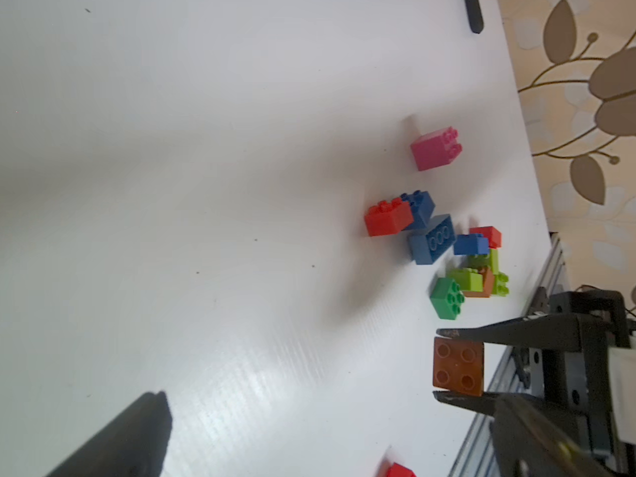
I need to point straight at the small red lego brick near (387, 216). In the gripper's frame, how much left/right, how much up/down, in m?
0.050 m to the right / 0.042 m down
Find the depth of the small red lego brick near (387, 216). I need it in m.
0.294 m
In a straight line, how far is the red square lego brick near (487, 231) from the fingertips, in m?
0.405 m
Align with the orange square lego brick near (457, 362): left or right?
Right
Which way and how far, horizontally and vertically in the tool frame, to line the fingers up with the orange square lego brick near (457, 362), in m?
0.087 m to the right / 0.098 m down
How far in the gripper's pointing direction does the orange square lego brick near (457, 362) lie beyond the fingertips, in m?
0.102 m
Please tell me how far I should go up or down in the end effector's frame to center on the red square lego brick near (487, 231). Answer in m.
0.123 m down
